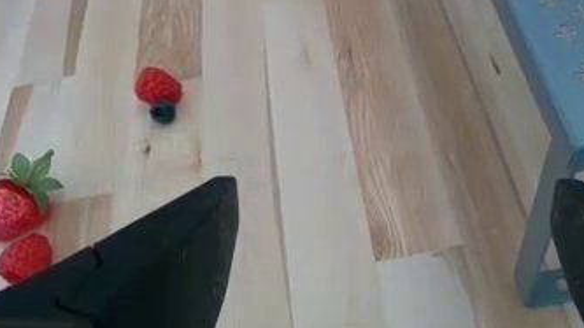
Operator: Tell me whether the red strawberry at column 23, row 260 is left or right of the red fruit at column 156, row 85 in the image.
Robot: left
Operator: fingertips short of the red fruit at column 156, row 85 after moving the gripper 60 cm forward?
Robot: no
Operator: Answer down or up: on screen, which way is the red strawberry at column 23, row 260 from the red fruit at column 156, row 85?
Robot: down
